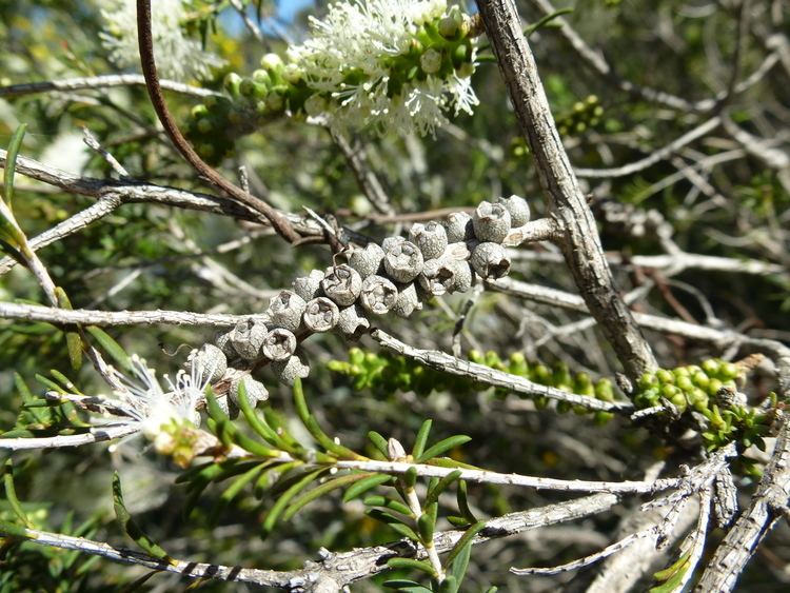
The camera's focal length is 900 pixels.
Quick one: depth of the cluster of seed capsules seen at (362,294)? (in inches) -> 5.5 inches.
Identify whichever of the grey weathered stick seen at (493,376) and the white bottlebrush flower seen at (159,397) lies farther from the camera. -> The grey weathered stick.
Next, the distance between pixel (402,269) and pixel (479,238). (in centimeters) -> 1.5 centimeters.
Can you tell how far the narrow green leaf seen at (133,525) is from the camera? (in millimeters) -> 138 millimeters.
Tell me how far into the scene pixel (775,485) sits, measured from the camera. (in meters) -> 0.135 meters.
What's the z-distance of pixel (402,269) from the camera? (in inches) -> 5.5 inches.
